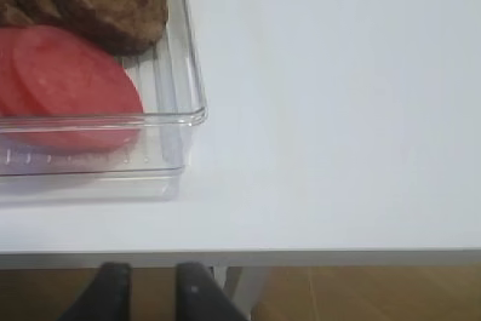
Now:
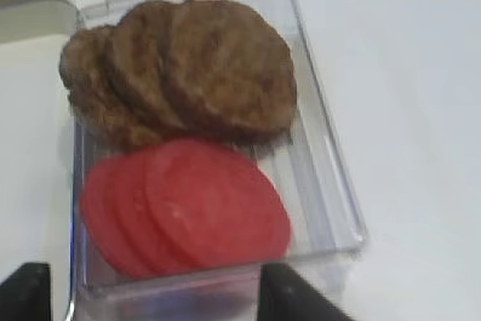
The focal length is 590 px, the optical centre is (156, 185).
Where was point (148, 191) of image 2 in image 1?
[15, 54]
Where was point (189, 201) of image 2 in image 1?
[54, 73]
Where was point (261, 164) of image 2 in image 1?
[126, 69]
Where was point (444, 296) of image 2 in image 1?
[264, 185]
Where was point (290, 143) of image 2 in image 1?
[155, 58]
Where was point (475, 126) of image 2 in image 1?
[308, 67]
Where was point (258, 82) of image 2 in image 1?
out of view
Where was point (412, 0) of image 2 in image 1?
out of view
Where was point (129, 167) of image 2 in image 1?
[0, 35]
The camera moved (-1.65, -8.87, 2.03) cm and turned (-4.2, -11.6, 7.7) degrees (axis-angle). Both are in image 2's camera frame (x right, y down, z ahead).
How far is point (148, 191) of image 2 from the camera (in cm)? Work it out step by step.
Same point in image 1: (15, 54)
Lens distortion: small
With the camera's turn undone = (15, 54) rotated by (4.2, 11.6, -7.7) degrees = (117, 25)
Disparity in y = 25 − 191 = -166 px
Pixels from centre = 25 − 185 = -160 px
Depth = (focal length × move down − pixels from centre × move ahead) ÷ disparity = (590 × (-8.87) − (-160) × 2.03) ÷ (-166) = (-5233.3 − (-324.8)) ÷ (-166) = -4908.5 ÷ (-166) = 29.6 cm
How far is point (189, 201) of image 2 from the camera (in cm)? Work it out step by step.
Same point in image 1: (54, 73)
Lens distortion: small
With the camera's turn undone = (54, 73) rotated by (4.2, 11.6, -7.7) degrees = (157, 37)
Disparity in y = 37 − 201 = -164 px
Pixels from centre = 37 − 185 = -148 px
Depth = (focal length × move down − pixels from centre × move ahead) ÷ disparity = (590 × (-8.87) − (-148) × 2.03) ÷ (-164) = (-5233.3 − (-300.44)) ÷ (-164) = -4932.86 ÷ (-164) = 30.1 cm
